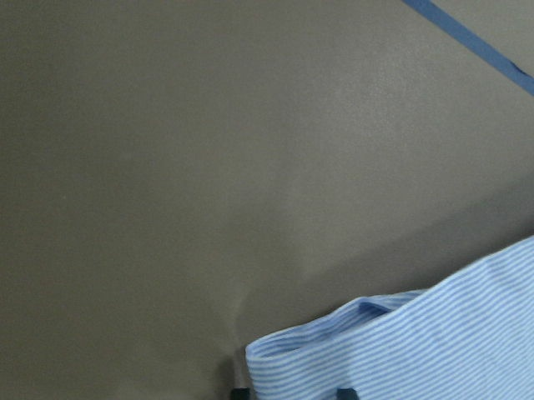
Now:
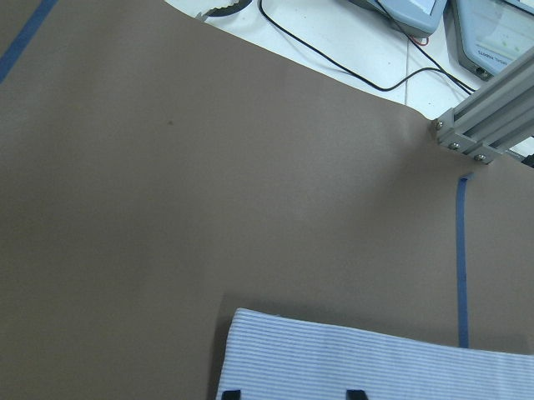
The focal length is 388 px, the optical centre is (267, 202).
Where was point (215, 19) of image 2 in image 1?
out of view
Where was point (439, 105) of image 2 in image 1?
out of view
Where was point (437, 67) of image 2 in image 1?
out of view
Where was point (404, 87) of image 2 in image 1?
out of view
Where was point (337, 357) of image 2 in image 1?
out of view
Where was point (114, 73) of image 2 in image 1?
out of view
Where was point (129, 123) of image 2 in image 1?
out of view
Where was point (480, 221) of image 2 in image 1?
out of view
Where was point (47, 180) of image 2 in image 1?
out of view
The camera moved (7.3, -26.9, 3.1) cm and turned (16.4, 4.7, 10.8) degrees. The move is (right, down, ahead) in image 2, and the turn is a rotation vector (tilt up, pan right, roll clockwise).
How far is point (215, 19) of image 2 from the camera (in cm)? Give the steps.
In image 1: out of view, so can't triangulate
Depth ≈ 50.0 cm
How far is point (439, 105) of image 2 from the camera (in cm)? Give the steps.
In image 1: out of view, so can't triangulate
Depth ≈ 58.8 cm
